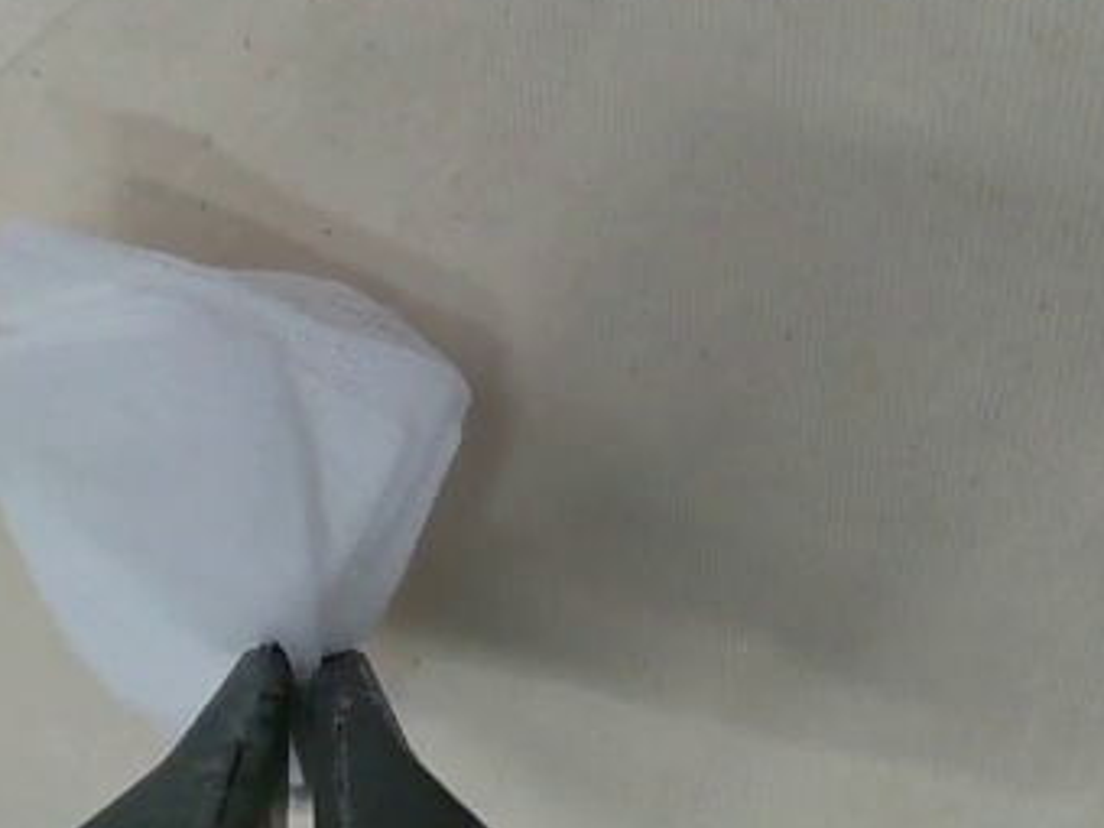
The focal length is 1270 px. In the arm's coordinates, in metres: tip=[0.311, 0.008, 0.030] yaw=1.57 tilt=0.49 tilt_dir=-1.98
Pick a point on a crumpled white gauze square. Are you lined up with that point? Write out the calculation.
Crumpled white gauze square: at (212, 482)
Spot straight below the gripper: (362, 588)
Error right in the picture ≈ -0.011 m
Error up in the picture ≈ 0.023 m
Picture right, in the arm's axes = (cos(yaw), sin(yaw)) = (cos(1.57), sin(1.57)) = (0.001, 1.000)
Picture up, in the arm's axes = (-sin(yaw), cos(yaw)) = (-1.000, 0.001)
Move = error right * picture right + error up * picture up = -0.011 * (0.001, 1.000) + 0.023 * (-1.000, 0.001) = (-0.023, -0.011) m
Target = tip + move = (0.311, 0.008) + (-0.023, -0.011) = (0.288, -0.003) m
Length of the move = sqrt((-0.023)^2 + (-0.011)^2) = 0.025 m
Lined up (within 0.02 m)? 0.025 >= 0.02, so no
